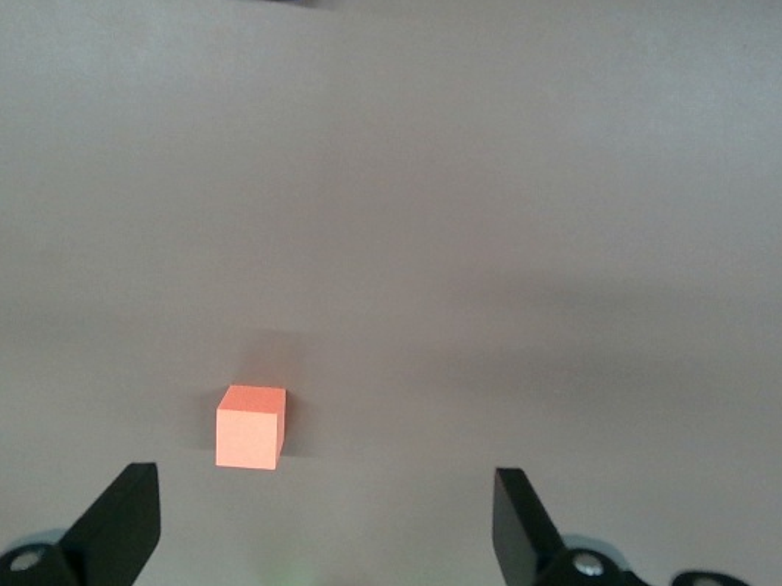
(1) Right or left: which way to slide the gripper toward the orange block located at [249, 440]?
Solution: left
(2) The orange block located at [249, 440]: still ahead of the fingertips after they advance 20 centimetres in the direction they face?
Solution: yes
